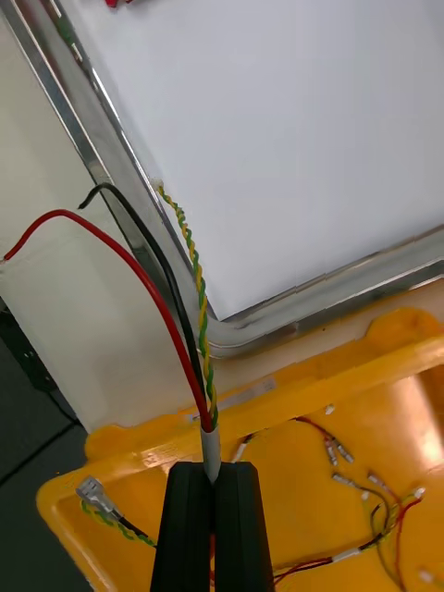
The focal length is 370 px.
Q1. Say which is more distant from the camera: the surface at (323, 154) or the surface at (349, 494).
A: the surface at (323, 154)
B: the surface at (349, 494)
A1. B

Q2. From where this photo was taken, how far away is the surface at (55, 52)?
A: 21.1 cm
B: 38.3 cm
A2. A

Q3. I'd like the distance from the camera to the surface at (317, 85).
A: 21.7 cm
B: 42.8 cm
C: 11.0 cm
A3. A

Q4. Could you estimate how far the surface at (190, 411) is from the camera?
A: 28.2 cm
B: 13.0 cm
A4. A

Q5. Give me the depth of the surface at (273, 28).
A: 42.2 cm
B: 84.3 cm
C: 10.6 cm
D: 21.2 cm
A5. D

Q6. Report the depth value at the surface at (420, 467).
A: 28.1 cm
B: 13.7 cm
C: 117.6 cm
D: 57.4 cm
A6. A

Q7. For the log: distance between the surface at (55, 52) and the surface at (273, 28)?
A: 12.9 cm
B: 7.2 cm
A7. A

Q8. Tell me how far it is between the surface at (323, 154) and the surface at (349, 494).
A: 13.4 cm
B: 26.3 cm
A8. B

